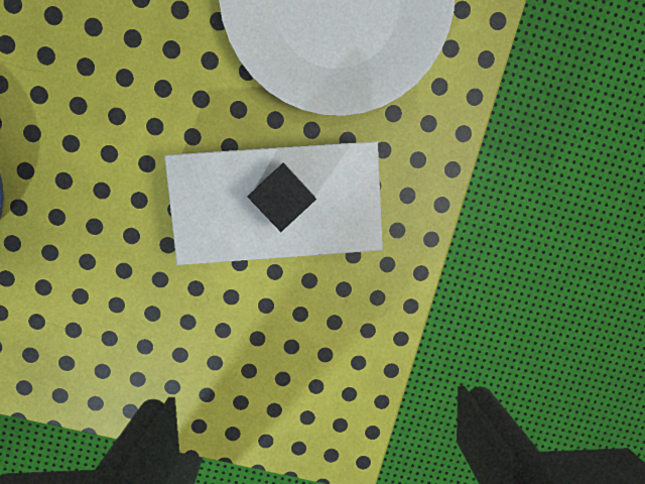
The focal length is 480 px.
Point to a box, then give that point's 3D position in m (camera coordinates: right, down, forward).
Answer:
[241, 228], at (-0.060, -0.010, 0.355)

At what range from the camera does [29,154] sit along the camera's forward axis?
385 millimetres

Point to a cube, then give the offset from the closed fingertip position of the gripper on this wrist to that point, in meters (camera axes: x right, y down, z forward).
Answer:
[281, 197], offset (-0.026, -0.070, 0.213)

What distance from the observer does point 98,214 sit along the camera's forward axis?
395 mm

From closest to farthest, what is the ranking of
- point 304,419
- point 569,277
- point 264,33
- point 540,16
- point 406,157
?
1. point 264,33
2. point 406,157
3. point 304,419
4. point 540,16
5. point 569,277

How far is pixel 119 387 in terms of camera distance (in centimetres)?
41.9

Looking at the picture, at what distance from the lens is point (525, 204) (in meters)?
1.133

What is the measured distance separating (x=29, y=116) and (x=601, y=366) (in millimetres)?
1318

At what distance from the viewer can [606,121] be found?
3.647 feet

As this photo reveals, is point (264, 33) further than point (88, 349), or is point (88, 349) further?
point (88, 349)

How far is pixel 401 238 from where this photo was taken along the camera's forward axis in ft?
1.346

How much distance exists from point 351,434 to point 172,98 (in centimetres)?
33.0

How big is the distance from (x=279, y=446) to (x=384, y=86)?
0.326 m

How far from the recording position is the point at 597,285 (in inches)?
46.18

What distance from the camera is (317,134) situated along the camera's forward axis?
0.393 m

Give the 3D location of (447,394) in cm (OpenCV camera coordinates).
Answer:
(31.6, 38.4, 119.9)

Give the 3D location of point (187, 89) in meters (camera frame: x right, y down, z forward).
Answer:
(-0.108, -0.123, 0.383)

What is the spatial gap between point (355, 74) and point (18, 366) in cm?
37.8

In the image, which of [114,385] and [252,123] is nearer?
[252,123]
